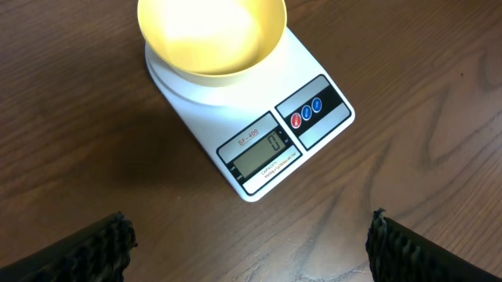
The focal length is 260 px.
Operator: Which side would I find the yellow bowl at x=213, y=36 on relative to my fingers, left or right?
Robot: left
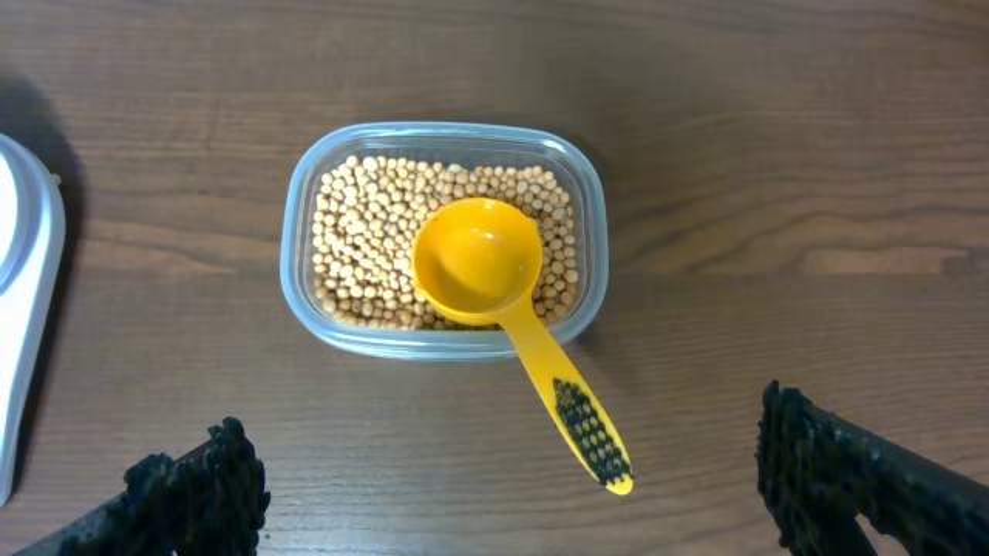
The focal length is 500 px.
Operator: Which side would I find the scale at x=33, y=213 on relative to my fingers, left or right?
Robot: left
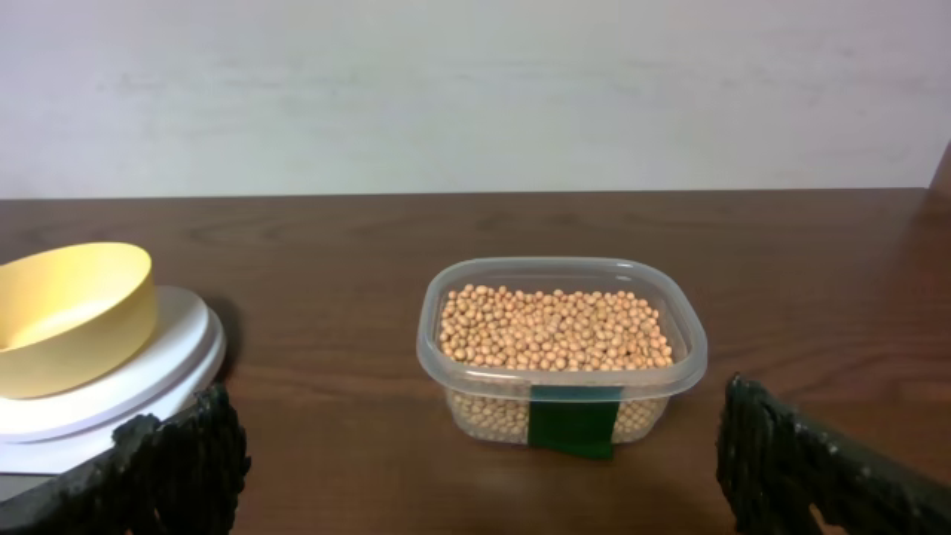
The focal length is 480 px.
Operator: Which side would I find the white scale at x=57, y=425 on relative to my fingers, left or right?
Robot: left
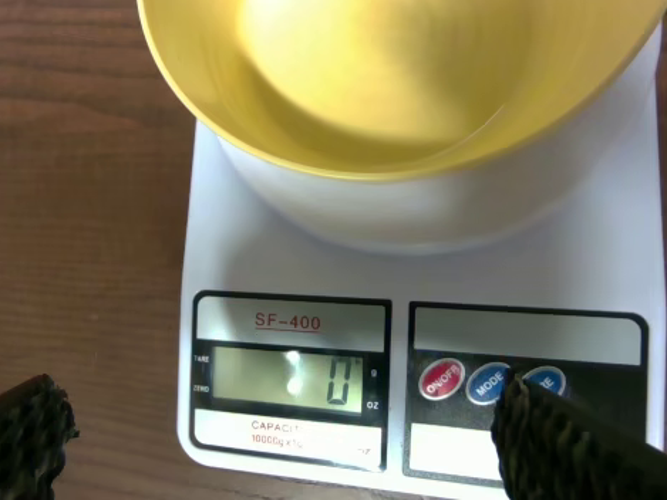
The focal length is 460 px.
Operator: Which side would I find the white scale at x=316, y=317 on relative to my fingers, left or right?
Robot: right
